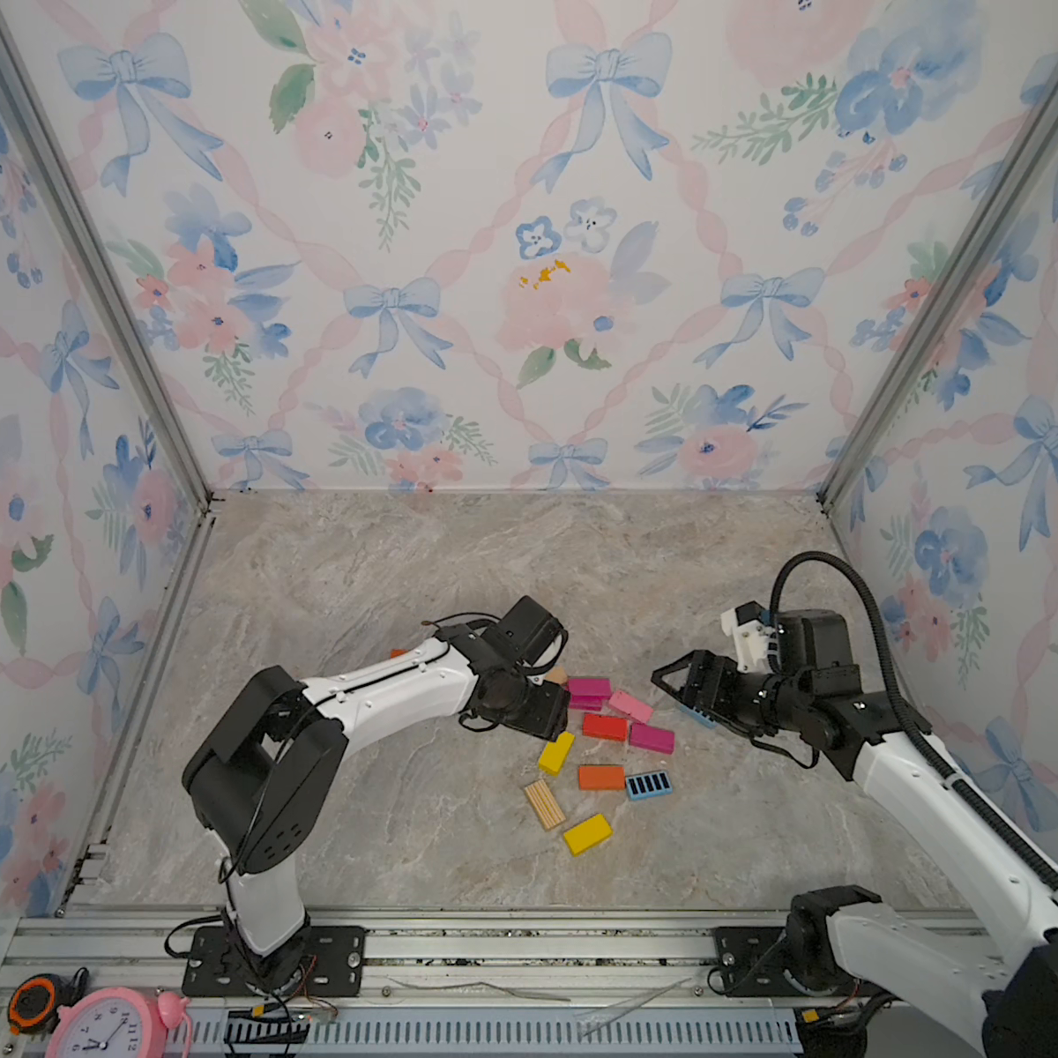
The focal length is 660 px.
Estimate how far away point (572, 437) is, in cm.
118.7
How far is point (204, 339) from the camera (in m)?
1.03
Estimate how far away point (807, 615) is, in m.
0.67
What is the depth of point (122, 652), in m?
1.02
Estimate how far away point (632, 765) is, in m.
0.91
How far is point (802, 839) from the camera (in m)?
0.85
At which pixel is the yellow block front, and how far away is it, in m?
(597, 830), 0.852 m
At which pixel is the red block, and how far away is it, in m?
(599, 726), 0.946 m
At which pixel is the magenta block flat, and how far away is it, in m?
(643, 734), 0.935 m
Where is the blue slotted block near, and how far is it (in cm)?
(656, 784), 88.2 cm
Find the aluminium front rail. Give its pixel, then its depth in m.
(641, 971), 0.768 m
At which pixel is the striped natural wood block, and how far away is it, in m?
(547, 808), 0.861 m
